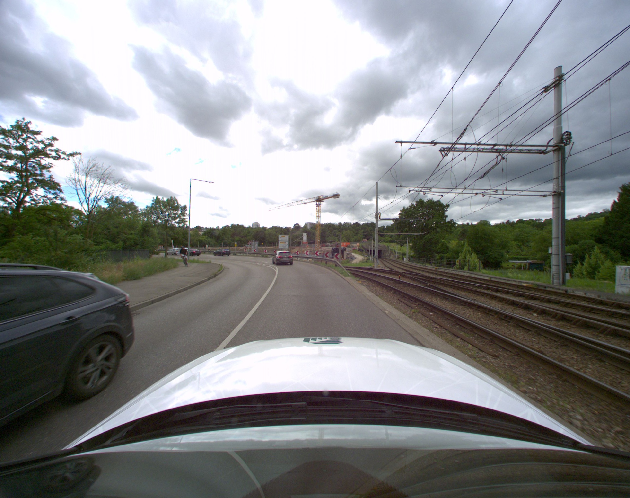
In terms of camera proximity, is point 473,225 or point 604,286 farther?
point 473,225

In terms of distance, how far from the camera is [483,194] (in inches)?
488

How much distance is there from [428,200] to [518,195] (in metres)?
66.3

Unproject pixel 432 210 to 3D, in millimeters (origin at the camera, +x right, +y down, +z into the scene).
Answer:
(38134, -12357, 79761)

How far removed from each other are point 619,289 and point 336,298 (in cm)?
1259

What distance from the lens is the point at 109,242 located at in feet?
73.0

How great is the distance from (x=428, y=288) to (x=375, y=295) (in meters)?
4.51

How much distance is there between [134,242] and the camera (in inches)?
861

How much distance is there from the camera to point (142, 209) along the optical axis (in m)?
34.3

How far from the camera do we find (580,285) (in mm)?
13144

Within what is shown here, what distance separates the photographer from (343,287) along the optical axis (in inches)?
417

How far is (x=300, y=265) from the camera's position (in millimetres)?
25517

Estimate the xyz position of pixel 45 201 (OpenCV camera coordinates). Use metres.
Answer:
(-24.91, -4.10, 21.45)

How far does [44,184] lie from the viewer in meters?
20.8

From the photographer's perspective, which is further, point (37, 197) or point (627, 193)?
point (627, 193)

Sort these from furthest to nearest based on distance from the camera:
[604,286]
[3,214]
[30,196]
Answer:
[3,214] > [30,196] > [604,286]

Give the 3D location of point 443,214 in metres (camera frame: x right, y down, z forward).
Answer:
(39.40, -10.38, 75.01)

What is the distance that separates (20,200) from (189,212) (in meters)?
14.6

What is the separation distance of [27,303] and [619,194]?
8250 centimetres

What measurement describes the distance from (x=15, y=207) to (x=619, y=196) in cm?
9480

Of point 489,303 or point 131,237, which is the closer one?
point 489,303

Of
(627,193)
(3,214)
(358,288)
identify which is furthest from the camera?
(627,193)

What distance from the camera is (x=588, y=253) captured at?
43.5 metres
